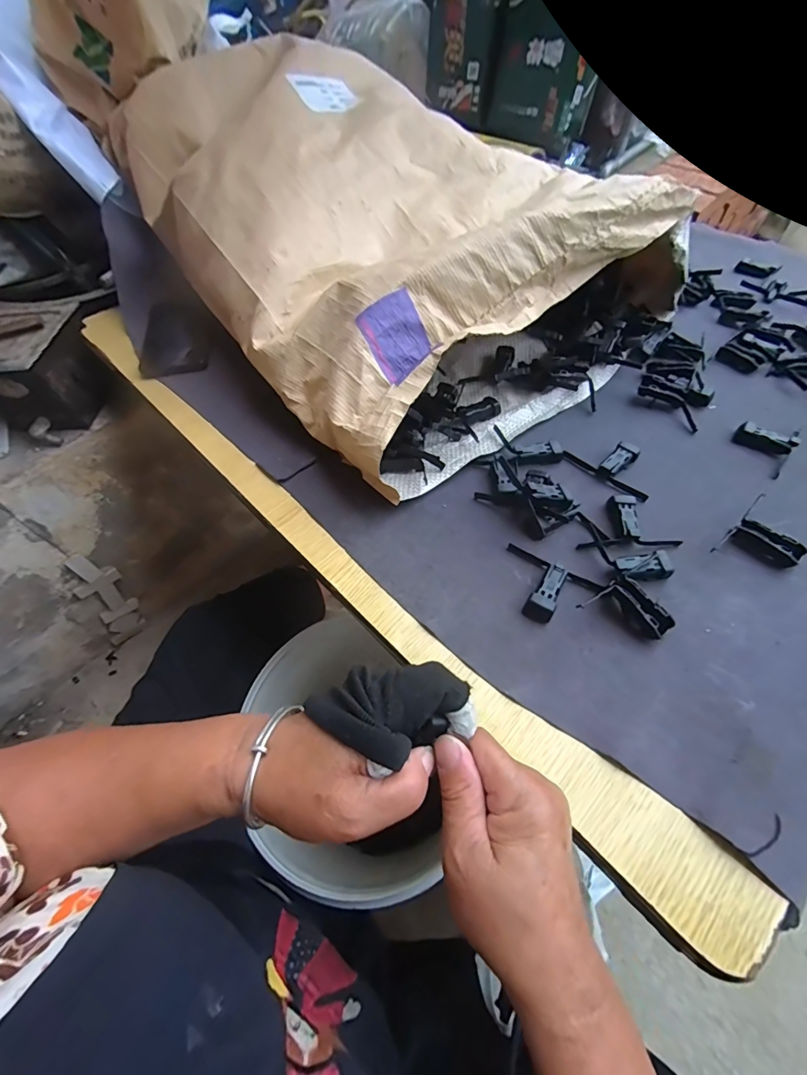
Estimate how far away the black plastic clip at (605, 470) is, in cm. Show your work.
Edges: (563, 451), (648, 497)
Actual size ≈ 9.2 cm
Size in the image = √((648 − 563)² + (497 − 451)²) = 97 px
Focal length ≈ 420 px
Depth = focal length × actual size ÷ size in the image = 420 × 9.2 ÷ 97 = 39.8 cm
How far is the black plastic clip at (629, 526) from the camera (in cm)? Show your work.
Edges: (577, 514), (682, 543)
Actual size ≈ 9.2 cm
Size in the image = √((682 − 577)² + (543 − 514)²) = 109 px
Depth = focal length × actual size ÷ size in the image = 420 × 9.2 ÷ 109 = 35.4 cm
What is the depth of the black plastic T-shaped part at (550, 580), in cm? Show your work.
Edges: (507, 545), (603, 590)
Actual size ≈ 8.1 cm
Size in the image = √((603 − 507)² + (590 − 545)²) = 106 px
Depth = focal length × actual size ÷ size in the image = 420 × 8.1 ÷ 106 = 32.1 cm
